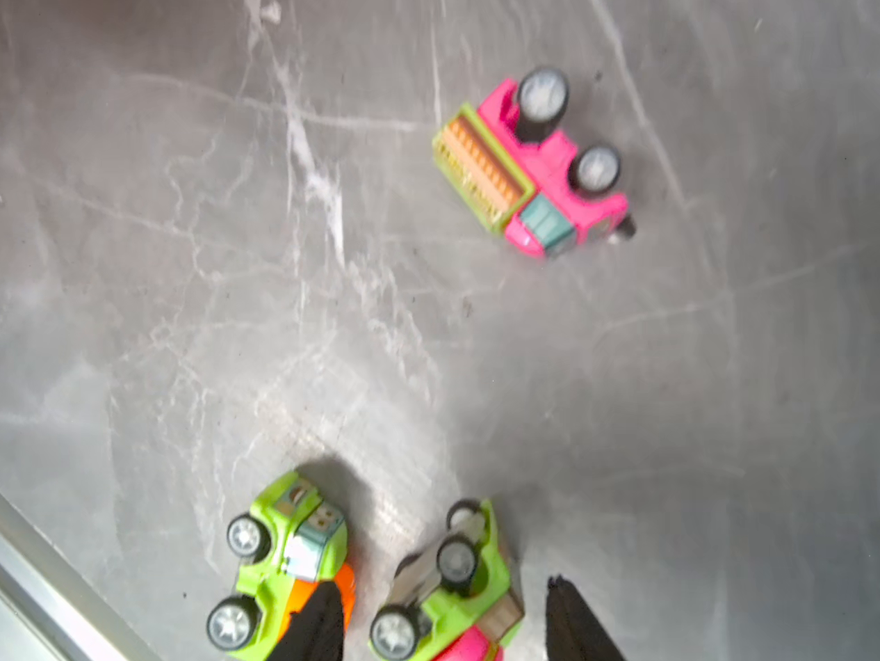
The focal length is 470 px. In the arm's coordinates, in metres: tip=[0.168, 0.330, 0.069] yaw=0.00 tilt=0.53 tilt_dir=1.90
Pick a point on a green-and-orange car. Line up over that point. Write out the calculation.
Green-and-orange car: at (282, 561)
Spot straight below the gripper: (459, 545)
Error right in the picture ≈ -0.051 m
Error up in the picture ≈ -0.008 m
Picture right, in the arm's axes = (cos(yaw), sin(yaw)) = (cos(0.00), sin(0.00)) = (1.000, 0.000)
Picture up, in the arm's axes = (-sin(yaw), cos(yaw)) = (0.000, 1.000)
Move = error right × picture right + error up × picture up = -0.051 × (1.000, 0.000) + (-0.008) × (0.000, 1.000) = (-0.051, -0.008) m
New position = tip + move = (0.168, 0.330) + (-0.051, -0.008) = (0.117, 0.322) m
Length of the move = √((-0.051)² + (-0.008)²) = 0.052 m
Lined up before moving (within 0.02 m)? 0.052 ≥ 0.02, so no
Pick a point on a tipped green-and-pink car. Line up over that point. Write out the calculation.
Tipped green-and-pink car: at (445, 627)
Spot straight below the gripper: (459, 545)
Error right in the picture ≈ -0.004 m
Error up in the picture ≈ -0.022 m
Picture right, in the arm's axes = (cos(yaw), sin(yaw)) = (cos(0.00), sin(0.00)) = (1.000, 0.000)
Picture up, in the arm's axes = (-sin(yaw), cos(yaw)) = (0.000, 1.000)
Move = error right × picture right + error up × picture up = -0.004 × (1.000, 0.000) + (-0.022) × (0.000, 1.000) = (-0.004, -0.022) m
New position = tip + move = (0.168, 0.330) + (-0.004, -0.022) = (0.164, 0.308) m
Length of the move = √((-0.004)² + (-0.022)²) = 0.022 m
Lined up before moving (within 0.02 m)? 0.022 ≥ 0.02, so no
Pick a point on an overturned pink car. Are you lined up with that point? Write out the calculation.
Overturned pink car: at (536, 165)
Spot straight below the gripper: (459, 545)
Error right in the picture ≈ 0.021 m
Error up in the picture ≈ 0.092 m
Picture right, in the arm's axes = (cos(yaw), sin(yaw)) = (cos(0.00), sin(0.00)) = (1.000, 0.000)
Picture up, in the arm's axes = (-sin(yaw), cos(yaw)) = (0.000, 1.000)
Move = error right × picture right + error up × picture up = 0.021 × (1.000, 0.000) + 0.092 × (0.000, 1.000) = (0.021, 0.092) m
New position = tip + move = (0.168, 0.330) + (0.021, 0.092) = (0.189, 0.422) m
Length of the move = √(0.021² + 0.092²) = 0.094 m
Lined up (within 0.02 m)? 0.094 ≥ 0.02, so no
